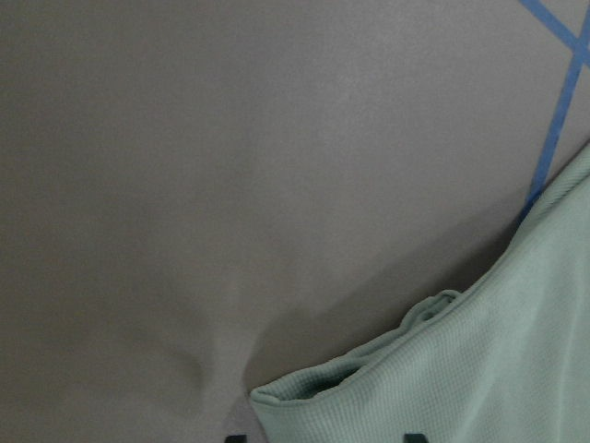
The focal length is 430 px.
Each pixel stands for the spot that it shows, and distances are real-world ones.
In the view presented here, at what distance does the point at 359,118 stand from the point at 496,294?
0.372 ft

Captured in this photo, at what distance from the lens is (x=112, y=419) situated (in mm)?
155

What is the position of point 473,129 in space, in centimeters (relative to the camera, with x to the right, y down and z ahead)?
(8.9, -4.7, 21.5)

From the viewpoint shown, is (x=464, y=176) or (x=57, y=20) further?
(x=464, y=176)

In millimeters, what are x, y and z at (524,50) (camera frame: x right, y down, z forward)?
(121, -92, 226)

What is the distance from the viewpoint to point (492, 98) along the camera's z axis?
21.9 centimetres

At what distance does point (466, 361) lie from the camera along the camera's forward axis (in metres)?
0.21

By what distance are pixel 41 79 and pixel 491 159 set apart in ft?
0.66

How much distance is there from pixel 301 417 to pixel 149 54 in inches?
5.88

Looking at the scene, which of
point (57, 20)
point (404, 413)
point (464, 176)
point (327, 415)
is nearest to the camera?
point (57, 20)

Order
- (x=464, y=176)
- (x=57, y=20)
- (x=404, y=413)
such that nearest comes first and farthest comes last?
1. (x=57, y=20)
2. (x=404, y=413)
3. (x=464, y=176)

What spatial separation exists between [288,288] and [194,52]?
0.10 m

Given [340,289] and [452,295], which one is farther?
[452,295]

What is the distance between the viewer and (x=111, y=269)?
0.505ft

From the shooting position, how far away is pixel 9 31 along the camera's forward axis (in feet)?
0.46

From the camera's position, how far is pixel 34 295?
0.474ft

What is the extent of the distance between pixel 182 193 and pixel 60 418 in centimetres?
9.0

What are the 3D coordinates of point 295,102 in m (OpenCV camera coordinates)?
(0.000, -0.050, 0.177)

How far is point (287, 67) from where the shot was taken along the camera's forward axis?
175 millimetres

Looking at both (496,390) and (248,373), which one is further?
(496,390)

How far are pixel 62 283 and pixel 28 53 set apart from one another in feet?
0.26

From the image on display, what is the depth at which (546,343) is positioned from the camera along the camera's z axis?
0.23 m

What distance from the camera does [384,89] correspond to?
195 millimetres
